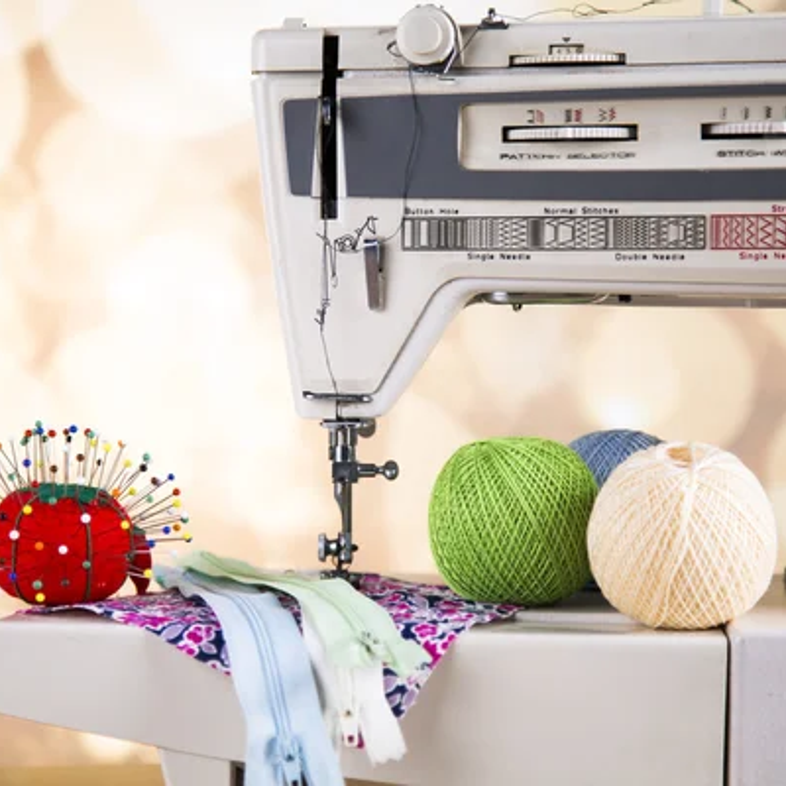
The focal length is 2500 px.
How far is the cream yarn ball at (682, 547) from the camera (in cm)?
98.9
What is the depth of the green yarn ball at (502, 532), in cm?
103.3
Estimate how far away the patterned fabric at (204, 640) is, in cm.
100.0
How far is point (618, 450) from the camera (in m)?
1.107
